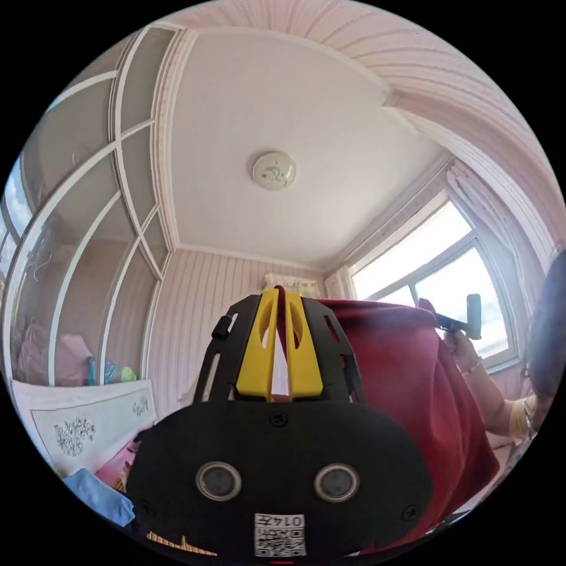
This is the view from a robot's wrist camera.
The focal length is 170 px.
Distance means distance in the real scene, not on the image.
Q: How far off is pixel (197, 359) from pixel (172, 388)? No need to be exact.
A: 2 feet
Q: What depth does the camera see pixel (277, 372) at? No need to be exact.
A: 9 feet
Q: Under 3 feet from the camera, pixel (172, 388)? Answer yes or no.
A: no
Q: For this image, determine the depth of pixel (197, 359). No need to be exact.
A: 8 feet
